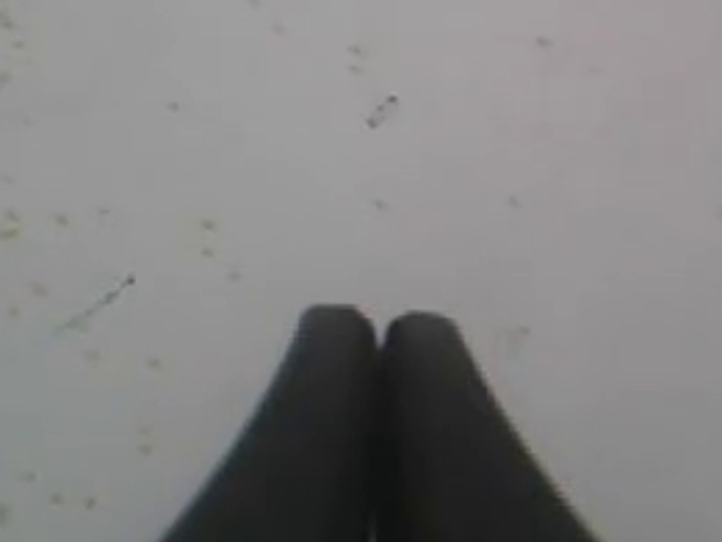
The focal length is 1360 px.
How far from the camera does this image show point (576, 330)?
0.870ft

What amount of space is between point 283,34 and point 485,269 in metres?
0.061

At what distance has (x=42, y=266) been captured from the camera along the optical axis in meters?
0.264

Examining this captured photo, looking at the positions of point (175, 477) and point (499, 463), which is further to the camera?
point (175, 477)

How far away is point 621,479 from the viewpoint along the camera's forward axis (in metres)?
0.265

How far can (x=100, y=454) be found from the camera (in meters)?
0.264

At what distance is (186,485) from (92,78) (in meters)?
0.080

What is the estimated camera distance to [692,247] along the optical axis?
265 mm

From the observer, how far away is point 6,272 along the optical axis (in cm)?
26.4

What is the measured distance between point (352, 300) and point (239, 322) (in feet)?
0.072

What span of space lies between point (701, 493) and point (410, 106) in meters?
0.092

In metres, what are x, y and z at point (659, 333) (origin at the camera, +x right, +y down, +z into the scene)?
(0.058, 0.012, 0.265)

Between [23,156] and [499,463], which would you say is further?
[23,156]

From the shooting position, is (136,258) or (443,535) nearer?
(443,535)

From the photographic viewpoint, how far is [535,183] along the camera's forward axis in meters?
0.265

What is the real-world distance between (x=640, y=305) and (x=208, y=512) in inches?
7.53

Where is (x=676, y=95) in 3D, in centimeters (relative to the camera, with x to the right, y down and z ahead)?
(6.2, -3.5, 26.5)

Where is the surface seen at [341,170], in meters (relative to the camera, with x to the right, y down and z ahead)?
(-0.004, -0.020, 0.265)

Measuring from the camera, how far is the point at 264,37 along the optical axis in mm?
265

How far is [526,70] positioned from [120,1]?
8.1 cm

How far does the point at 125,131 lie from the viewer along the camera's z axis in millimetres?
265
